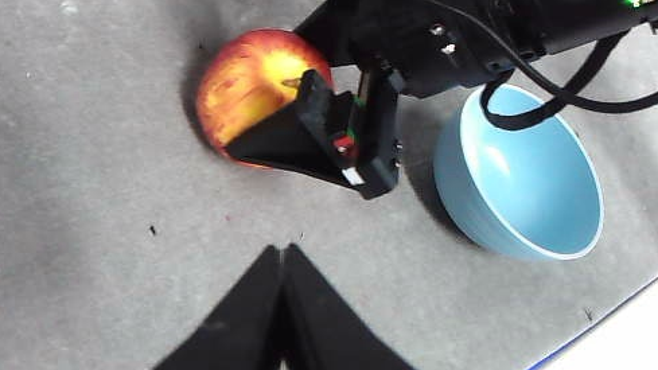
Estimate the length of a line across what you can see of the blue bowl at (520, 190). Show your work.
Actual size ≈ 11.4 cm
Edges: (435, 155), (602, 207)
Size in pixels = √((602 - 435)² + (207 - 155)²) = 175 px
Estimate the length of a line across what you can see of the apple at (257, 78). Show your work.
Actual size ≈ 7.1 cm
Edges: (199, 120), (307, 43)
Size in pixels = √((307 - 199)² + (120 - 43)²) = 133 px
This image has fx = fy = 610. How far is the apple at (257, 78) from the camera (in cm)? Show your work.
Distance = focal length × actual size / size in pixels = 610 × 7.1 / 133 = 32.6 cm
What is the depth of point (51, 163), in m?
0.304
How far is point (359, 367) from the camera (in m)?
0.075
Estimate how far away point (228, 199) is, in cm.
34.3
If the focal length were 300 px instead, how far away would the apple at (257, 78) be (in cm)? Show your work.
Distance = focal length × actual size / size in pixels = 300 × 7.1 / 133 = 16.0 cm
